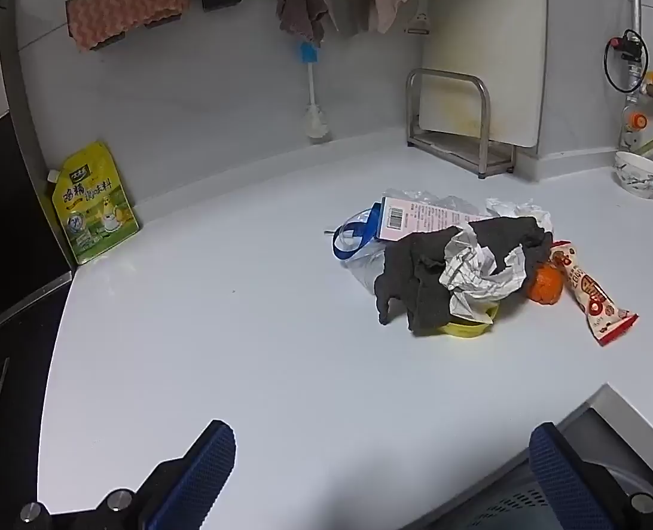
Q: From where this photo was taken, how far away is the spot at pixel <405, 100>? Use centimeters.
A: 67.1 centimeters
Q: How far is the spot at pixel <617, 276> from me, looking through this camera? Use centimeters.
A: 31.7 centimeters
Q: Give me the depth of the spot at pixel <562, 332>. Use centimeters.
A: 26.8 centimeters
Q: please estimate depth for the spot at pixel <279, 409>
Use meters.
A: 0.254 meters
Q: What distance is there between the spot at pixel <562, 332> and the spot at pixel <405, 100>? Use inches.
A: 22.2 inches
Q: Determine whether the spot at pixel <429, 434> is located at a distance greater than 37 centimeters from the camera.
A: no
